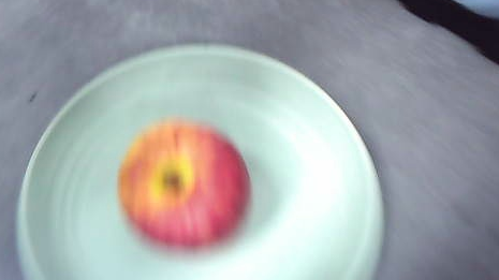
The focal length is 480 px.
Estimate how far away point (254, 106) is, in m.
0.31
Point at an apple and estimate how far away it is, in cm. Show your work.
Pixel: (184, 179)
Opposite edges: (120, 167), (247, 202)
Apparent size = √((247 - 120)² + (202 - 167)²) = 132 px
Real size ≈ 6.6 cm
Distance from the camera = focal length · real size / apparent size = 480 · 6.6 / 132 = 24.0 cm
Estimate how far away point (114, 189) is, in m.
0.30
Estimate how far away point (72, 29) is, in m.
0.34
